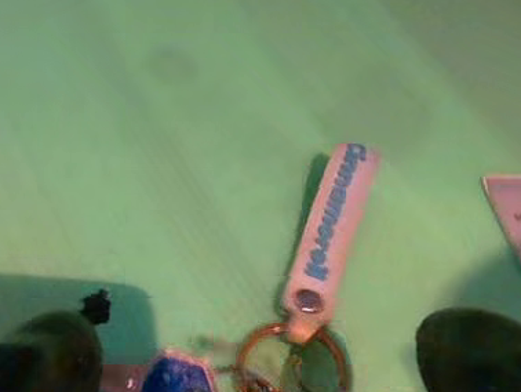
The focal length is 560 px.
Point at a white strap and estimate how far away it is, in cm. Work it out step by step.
Position in the image: (331, 228)
Opposite edges: (302, 235), (349, 249)
Apparent span = √((349 - 302)² + (249 - 235)²) = 49 px
True span ≈ 1.6 cm
Distance = focal length · true span / apparent span = 560 · 1.6 / 49 = 18.3 cm
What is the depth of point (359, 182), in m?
0.189
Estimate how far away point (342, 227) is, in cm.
17.9
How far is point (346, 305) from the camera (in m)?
0.174
